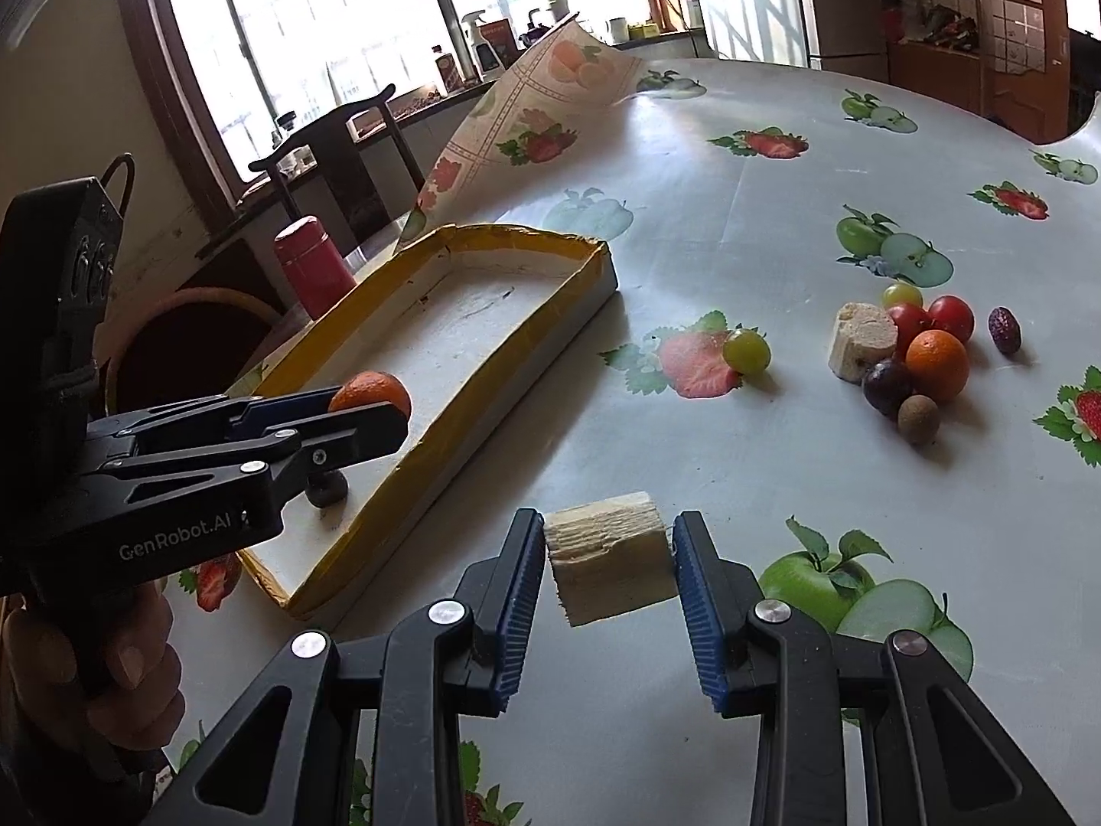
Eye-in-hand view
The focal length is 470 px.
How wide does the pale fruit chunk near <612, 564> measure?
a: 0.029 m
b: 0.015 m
a

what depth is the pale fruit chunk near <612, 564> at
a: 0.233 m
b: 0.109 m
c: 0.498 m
b

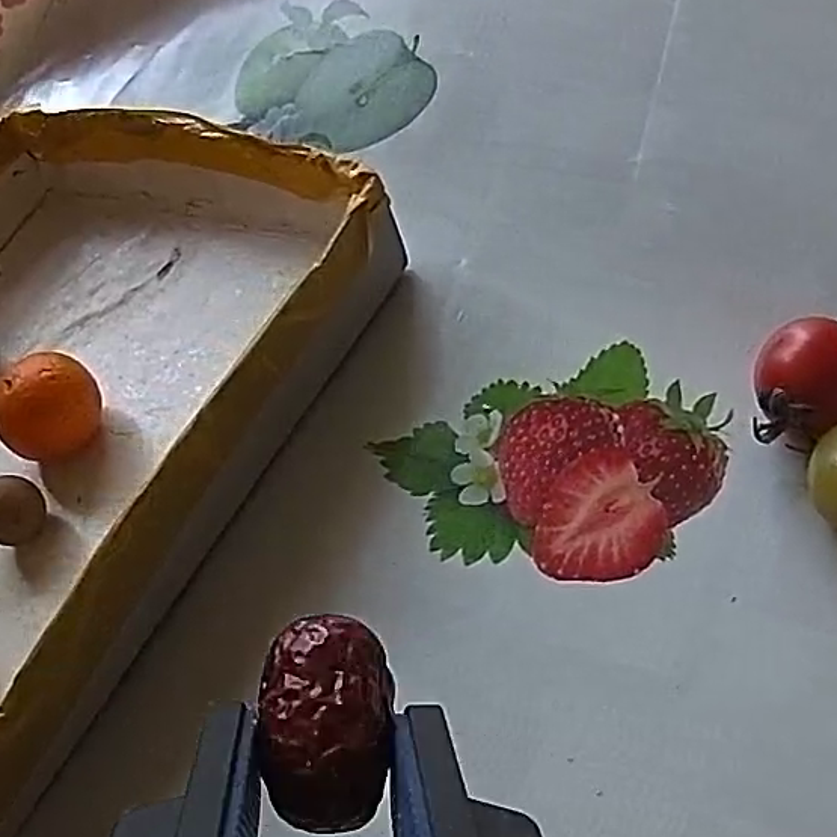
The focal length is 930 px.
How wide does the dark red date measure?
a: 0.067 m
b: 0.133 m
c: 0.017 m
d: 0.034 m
c

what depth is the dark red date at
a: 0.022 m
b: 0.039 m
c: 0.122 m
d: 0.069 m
c

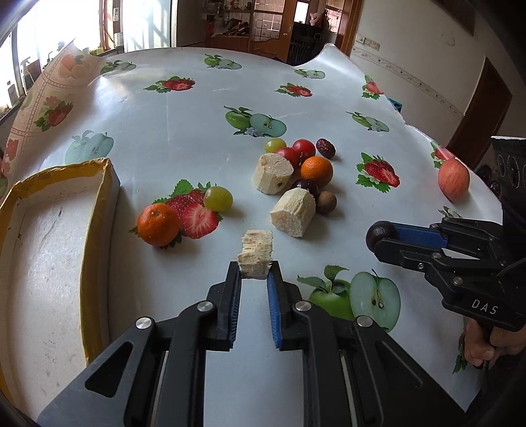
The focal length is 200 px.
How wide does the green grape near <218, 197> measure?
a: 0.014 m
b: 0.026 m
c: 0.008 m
b

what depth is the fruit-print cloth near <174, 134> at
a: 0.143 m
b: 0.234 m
b

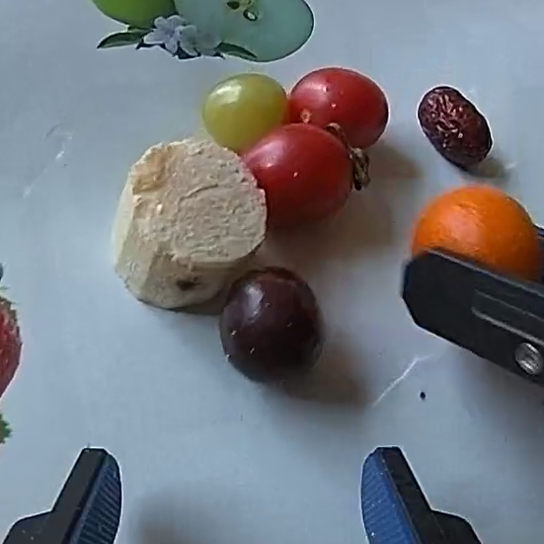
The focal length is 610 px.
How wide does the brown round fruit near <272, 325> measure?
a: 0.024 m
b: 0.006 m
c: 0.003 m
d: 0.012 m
a

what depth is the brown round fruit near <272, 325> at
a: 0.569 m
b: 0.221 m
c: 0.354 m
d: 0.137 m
d

